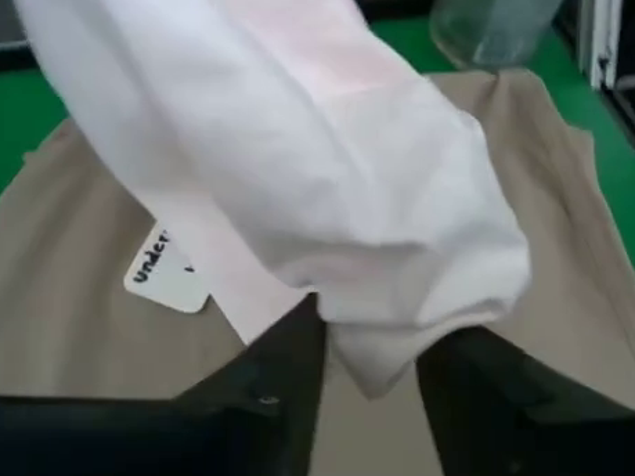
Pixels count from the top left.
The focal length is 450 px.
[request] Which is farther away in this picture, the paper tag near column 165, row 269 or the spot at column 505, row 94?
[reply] That would be the spot at column 505, row 94.
